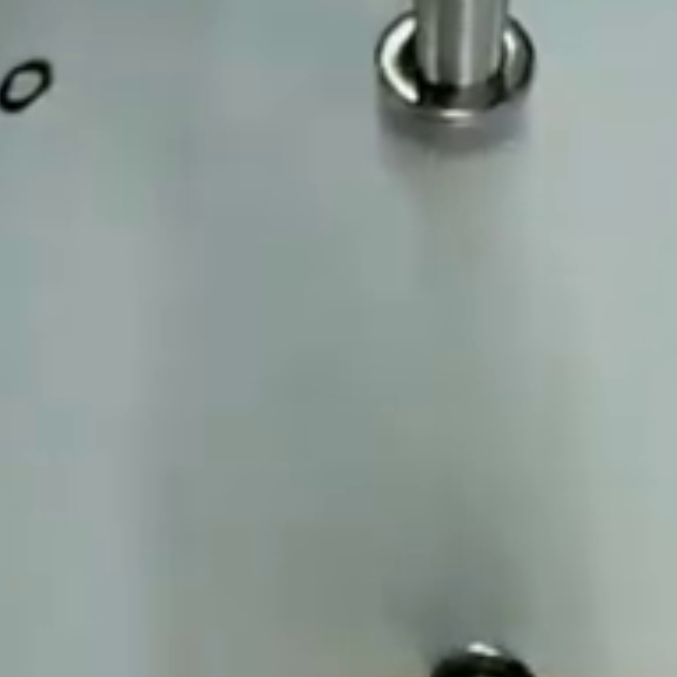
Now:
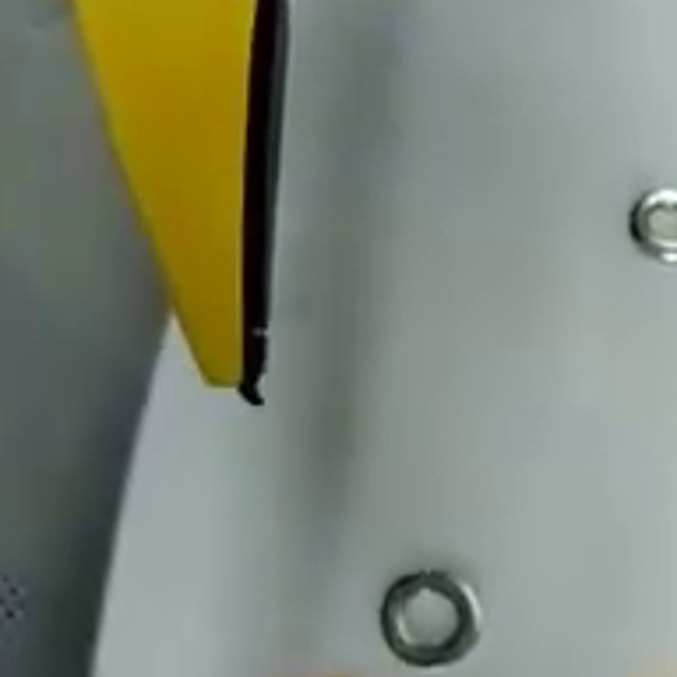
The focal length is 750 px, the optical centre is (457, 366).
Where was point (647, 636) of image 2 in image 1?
out of view
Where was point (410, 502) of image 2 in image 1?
out of view
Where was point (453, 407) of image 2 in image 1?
out of view
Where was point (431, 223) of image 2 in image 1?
out of view
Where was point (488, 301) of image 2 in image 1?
out of view
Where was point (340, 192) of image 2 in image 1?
out of view
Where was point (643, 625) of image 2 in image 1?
out of view
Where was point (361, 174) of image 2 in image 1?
out of view
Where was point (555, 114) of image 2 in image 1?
out of view
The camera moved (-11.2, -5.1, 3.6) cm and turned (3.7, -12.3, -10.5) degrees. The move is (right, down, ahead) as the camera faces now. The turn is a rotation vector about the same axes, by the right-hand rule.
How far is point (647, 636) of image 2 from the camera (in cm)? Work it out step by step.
In image 1: out of view, so can't triangulate
Depth ~ 13.0 cm
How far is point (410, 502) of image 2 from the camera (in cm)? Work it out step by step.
In image 1: out of view, so can't triangulate
Depth ~ 14.6 cm
